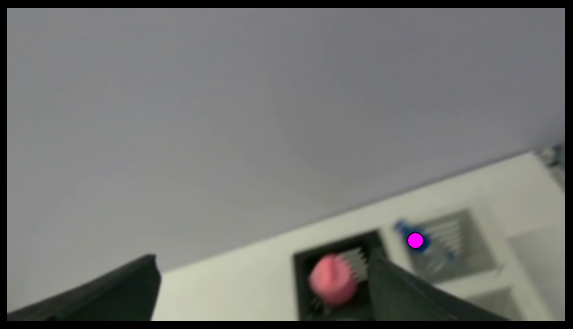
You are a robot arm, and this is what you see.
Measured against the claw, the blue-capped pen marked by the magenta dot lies right.
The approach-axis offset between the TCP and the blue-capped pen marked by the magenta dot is 15 cm.
